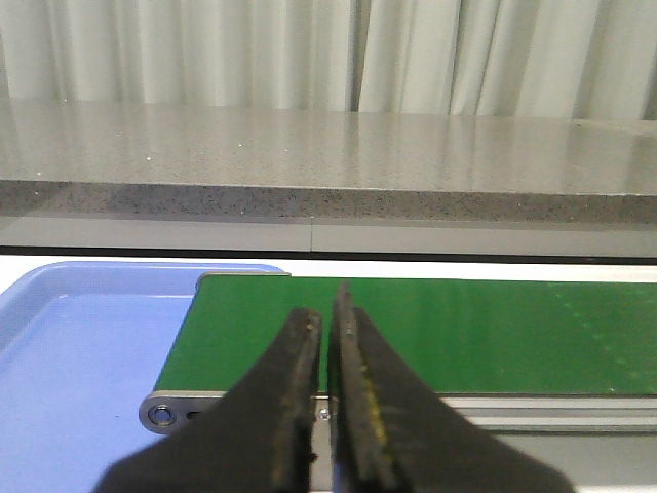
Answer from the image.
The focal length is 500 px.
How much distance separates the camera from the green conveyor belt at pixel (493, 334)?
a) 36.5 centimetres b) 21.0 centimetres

a

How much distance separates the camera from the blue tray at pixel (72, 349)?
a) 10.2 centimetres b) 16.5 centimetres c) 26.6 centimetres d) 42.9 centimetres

d

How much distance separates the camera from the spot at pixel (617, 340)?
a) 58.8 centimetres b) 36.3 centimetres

b

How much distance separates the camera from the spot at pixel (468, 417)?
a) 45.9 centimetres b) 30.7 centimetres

b

